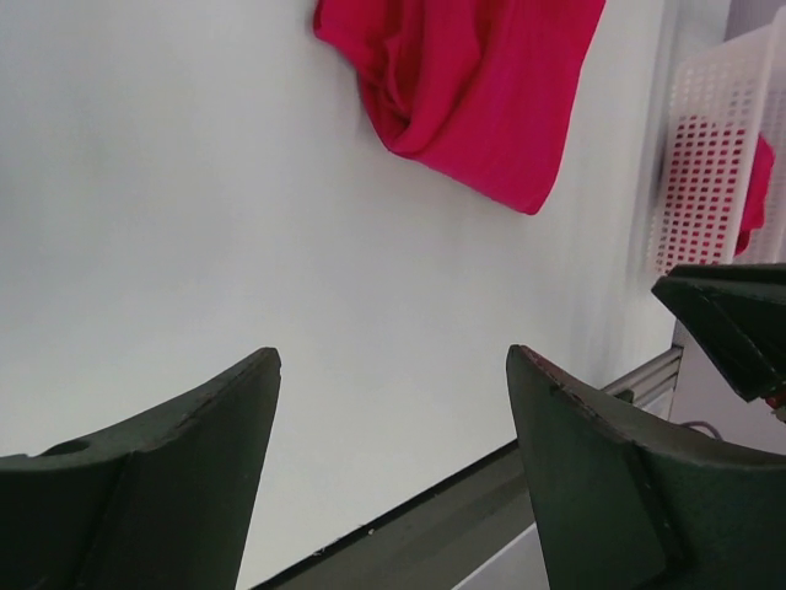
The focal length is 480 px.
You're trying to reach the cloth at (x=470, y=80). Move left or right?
Right.
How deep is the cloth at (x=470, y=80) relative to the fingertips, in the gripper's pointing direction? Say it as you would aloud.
Twenty centimetres.
